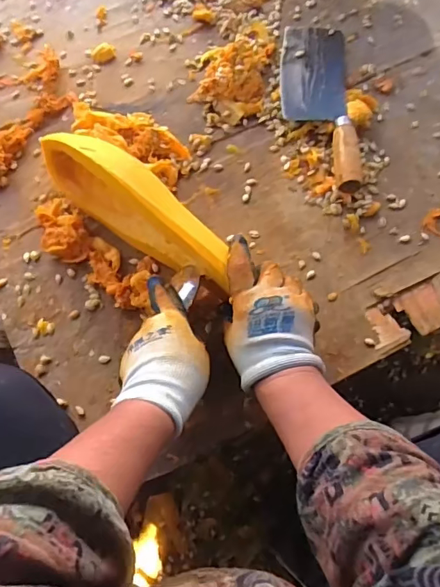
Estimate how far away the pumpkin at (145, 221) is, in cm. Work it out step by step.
Edge pixels: (40, 138), (227, 273)
Actual span ≈ 25.3 cm
Apparent span = sqrt((227 - 40)^2 + (273 - 138)^2) = 231 px
Focal length ≈ 480 px
Depth = focal length * actual span / apparent span = 480 * 25.3 / 231 = 52.6 cm
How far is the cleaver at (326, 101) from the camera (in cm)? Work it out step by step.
Edge pixels: (321, 28), (345, 194)
Actual span ≈ 21.6 cm
Apparent span = sqrt((345 - 321)^2 + (194 - 28)^2) = 168 px
Depth = focal length * actual span / apparent span = 480 * 21.6 / 168 = 61.7 cm
